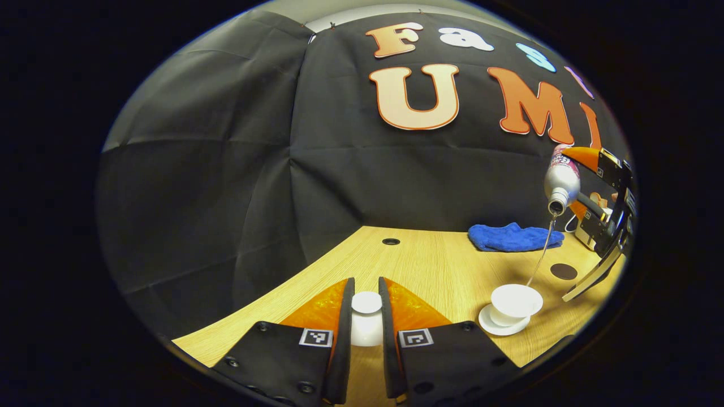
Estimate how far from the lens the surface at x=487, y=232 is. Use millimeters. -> 492 mm
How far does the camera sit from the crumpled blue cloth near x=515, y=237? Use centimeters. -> 41.0 cm
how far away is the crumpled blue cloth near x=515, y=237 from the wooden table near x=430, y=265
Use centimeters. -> 32.6 cm
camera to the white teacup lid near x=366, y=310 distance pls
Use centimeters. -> 9.6 cm
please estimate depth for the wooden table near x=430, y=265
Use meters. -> 0.380 m
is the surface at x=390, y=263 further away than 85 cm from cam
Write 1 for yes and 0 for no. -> 0
